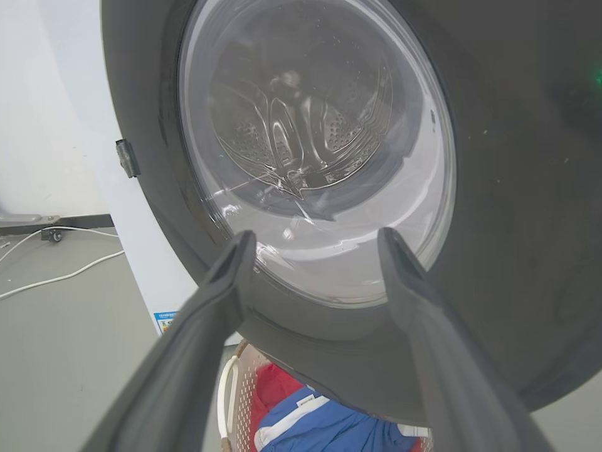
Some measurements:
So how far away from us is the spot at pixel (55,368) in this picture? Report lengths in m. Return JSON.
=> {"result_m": 0.68}
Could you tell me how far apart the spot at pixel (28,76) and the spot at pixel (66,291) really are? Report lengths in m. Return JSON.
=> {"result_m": 0.60}
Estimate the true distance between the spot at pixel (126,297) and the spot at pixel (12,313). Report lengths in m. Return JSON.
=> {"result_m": 0.28}
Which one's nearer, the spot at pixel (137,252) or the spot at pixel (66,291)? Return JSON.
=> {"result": "spot at pixel (137,252)"}
